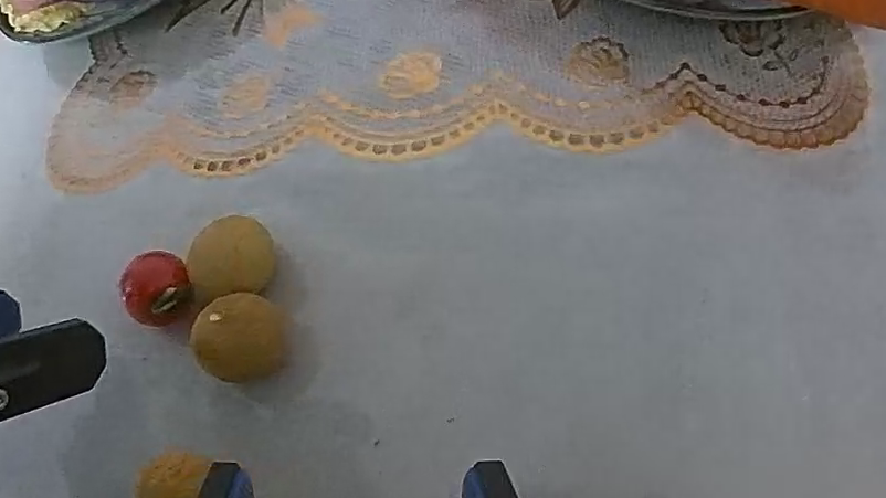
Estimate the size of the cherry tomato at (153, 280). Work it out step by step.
True span ≈ 2.2 cm
Edge pixels: (147, 252), (164, 325)
Span in the image = √((164 − 147)² + (325 − 252)²) = 75 px
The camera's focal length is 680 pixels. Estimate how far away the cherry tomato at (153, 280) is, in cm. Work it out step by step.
Depth = focal length × true span / span in the image = 680 × 2.2 / 75 = 19.9 cm
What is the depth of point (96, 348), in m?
0.17
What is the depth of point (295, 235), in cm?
20.1
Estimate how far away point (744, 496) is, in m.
0.14
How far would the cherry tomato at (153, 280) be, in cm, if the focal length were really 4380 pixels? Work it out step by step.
Depth = focal length × true span / span in the image = 4380 × 2.2 / 75 = 128.5 cm
